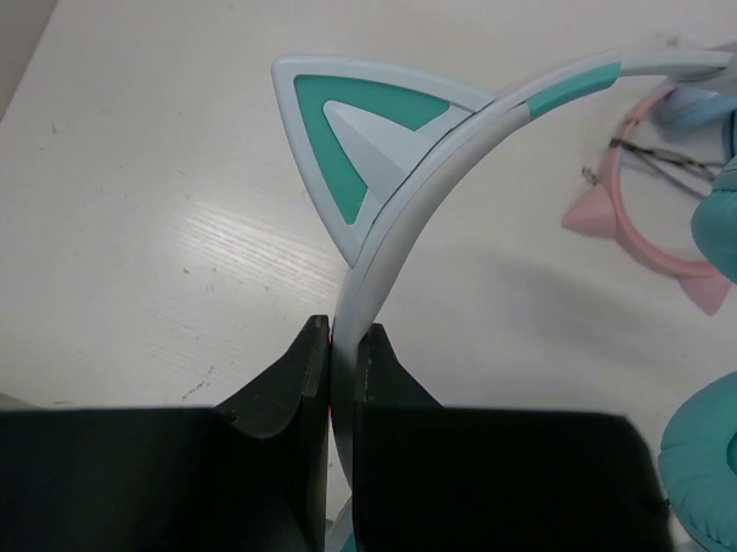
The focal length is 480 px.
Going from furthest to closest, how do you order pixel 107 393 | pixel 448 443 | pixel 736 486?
pixel 107 393
pixel 736 486
pixel 448 443

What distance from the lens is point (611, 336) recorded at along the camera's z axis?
0.451 m

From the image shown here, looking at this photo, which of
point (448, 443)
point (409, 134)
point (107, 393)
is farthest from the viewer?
point (107, 393)

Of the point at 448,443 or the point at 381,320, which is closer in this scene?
the point at 448,443

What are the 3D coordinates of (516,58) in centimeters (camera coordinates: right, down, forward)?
(14.6, -21.4, 46.9)

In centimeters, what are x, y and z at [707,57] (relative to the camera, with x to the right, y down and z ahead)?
(8.2, -5.3, 11.4)

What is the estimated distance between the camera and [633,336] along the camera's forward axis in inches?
17.78

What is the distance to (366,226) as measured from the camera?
120mm

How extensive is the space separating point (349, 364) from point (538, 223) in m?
0.386

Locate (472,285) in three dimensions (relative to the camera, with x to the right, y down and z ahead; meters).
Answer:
(0.097, 0.009, 0.449)

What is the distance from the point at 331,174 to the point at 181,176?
0.372m

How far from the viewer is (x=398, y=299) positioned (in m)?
0.445

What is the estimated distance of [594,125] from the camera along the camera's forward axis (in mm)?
467

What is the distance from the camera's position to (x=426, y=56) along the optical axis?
18.32 inches

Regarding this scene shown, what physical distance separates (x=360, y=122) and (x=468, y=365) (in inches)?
14.19

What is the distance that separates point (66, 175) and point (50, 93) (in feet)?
0.267

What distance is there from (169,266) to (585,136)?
0.417 m

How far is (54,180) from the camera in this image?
17.27 inches

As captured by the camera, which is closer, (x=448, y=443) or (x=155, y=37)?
(x=448, y=443)

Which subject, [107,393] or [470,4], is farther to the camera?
[470,4]

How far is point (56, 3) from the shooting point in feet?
1.482

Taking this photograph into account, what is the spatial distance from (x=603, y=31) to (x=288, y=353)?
51.9cm

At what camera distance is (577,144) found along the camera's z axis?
465mm
